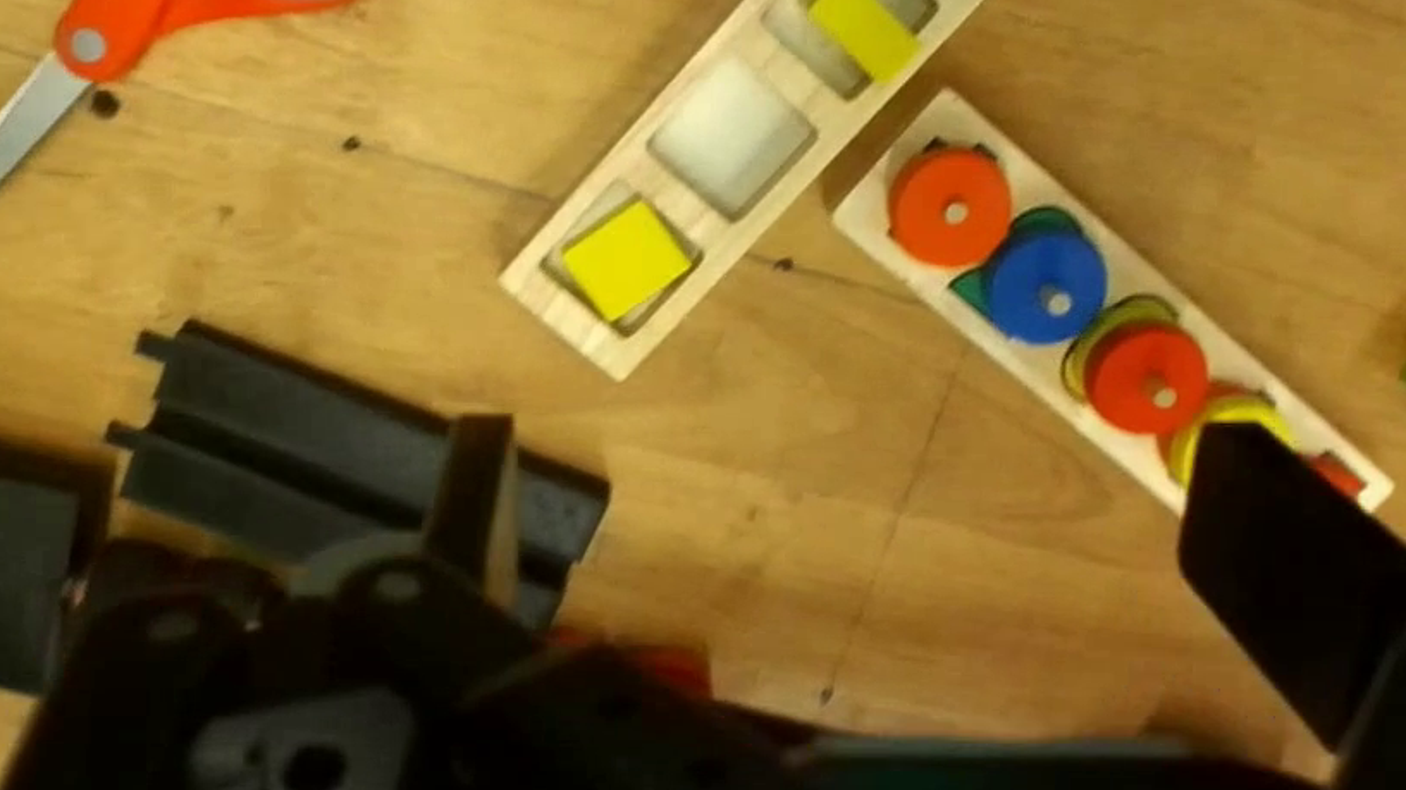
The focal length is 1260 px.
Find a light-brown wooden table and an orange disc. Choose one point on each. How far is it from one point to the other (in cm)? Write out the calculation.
Light-brown wooden table: at (752, 530), depth ≈ 44.5 cm
Orange disc: at (952, 207), depth ≈ 38.2 cm
Gap in the image plane ≈ 12.2 cm
Depth gap = 44.5 − 38.2 = 6.3 cm
Total distance = √(gap in the image plane² + depth gap²) = √(12.2² + 6.3²) = 13.7 cm
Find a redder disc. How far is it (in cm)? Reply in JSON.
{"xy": [1147, 376], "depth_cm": 39.6}
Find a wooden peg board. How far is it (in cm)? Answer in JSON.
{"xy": [1045, 367], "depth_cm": 41.1}
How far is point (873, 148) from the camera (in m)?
0.40
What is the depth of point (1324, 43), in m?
0.39
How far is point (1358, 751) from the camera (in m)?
0.09
